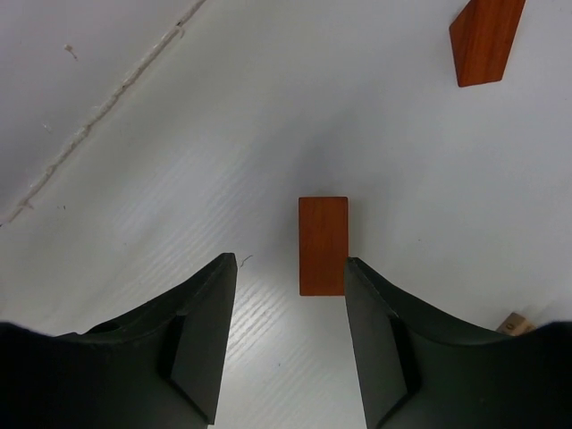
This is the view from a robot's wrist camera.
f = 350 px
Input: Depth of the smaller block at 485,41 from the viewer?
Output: 21.4cm
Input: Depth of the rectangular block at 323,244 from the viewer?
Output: 21.2cm
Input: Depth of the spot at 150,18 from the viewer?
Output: 23.6cm
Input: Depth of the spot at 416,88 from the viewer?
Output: 23.5cm
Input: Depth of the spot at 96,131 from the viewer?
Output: 24.2cm
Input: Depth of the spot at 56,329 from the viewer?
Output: 24.5cm
